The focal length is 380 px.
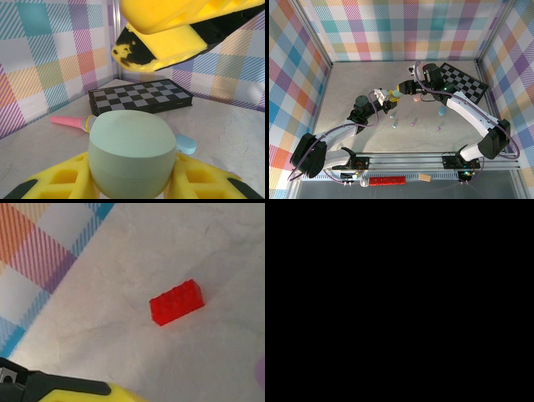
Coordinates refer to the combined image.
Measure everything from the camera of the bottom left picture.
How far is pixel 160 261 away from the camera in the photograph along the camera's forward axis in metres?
0.556

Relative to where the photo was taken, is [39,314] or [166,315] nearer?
[166,315]

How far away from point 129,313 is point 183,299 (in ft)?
0.327

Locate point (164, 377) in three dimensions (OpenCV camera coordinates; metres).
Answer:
(0.037, 0.089, 0.456)

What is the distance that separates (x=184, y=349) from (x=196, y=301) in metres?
0.057

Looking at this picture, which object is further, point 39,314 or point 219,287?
point 39,314

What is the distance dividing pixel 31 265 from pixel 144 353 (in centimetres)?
32.1

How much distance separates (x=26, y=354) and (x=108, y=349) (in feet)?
0.609

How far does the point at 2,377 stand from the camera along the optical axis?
0.597 feet

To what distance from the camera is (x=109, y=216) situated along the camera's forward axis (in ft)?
2.247

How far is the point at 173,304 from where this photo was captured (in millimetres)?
475

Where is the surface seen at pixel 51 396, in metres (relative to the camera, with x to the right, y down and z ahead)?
(-0.035, 0.040, 0.158)

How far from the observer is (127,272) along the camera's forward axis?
0.585m

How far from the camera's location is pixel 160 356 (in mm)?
475

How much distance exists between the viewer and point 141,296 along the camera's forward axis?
1.786ft

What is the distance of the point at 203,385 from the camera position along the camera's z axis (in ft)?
1.383
